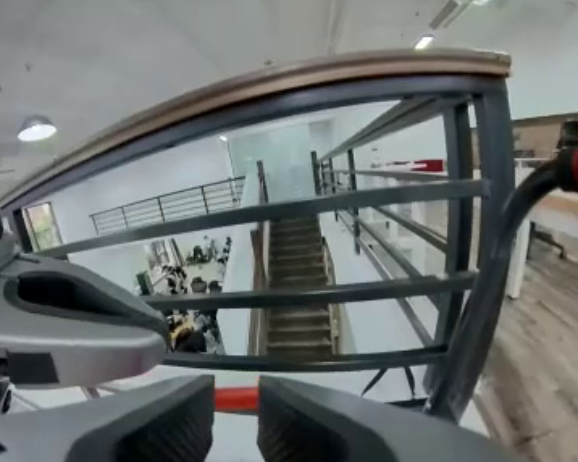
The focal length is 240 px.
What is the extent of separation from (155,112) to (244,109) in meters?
0.171

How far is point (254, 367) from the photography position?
0.540 meters

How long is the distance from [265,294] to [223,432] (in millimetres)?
491

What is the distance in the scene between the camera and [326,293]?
0.485 meters

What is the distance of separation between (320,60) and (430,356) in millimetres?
637

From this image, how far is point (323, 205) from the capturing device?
1.457ft

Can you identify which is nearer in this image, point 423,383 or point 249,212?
point 249,212

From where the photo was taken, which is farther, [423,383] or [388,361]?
[423,383]

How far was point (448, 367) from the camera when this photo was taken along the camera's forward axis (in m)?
0.299

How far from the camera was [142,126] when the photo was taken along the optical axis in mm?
398

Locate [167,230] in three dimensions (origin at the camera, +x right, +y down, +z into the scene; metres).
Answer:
(-0.259, -0.005, 0.476)

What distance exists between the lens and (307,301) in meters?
0.487

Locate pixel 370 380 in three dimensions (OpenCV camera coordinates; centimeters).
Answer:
(33.0, 55.0, 82.9)

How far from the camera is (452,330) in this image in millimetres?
636

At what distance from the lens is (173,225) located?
47.4cm

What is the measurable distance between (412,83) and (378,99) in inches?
2.54

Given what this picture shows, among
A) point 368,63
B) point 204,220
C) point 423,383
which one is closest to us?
point 368,63

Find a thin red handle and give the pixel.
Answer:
(233, 401)
